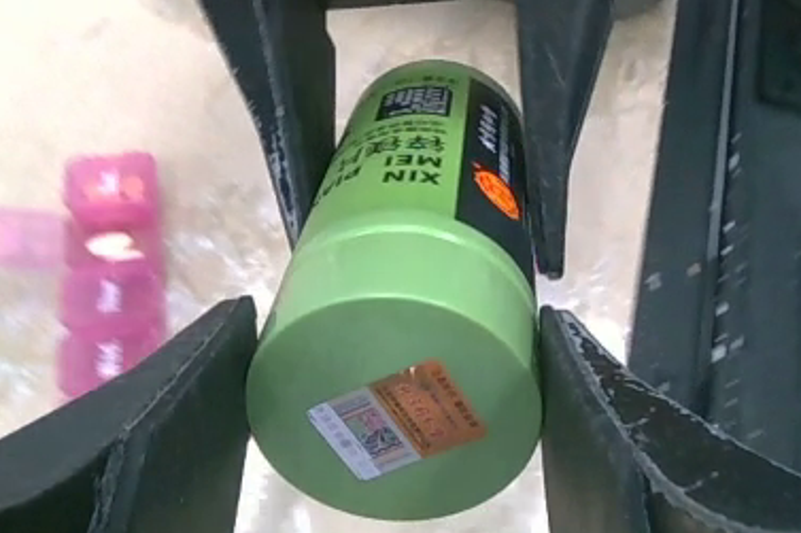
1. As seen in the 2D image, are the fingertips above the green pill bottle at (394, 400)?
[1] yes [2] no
[1]
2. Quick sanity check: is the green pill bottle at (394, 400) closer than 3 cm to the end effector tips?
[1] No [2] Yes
[2]
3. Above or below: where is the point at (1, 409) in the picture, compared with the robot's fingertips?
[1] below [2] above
[1]
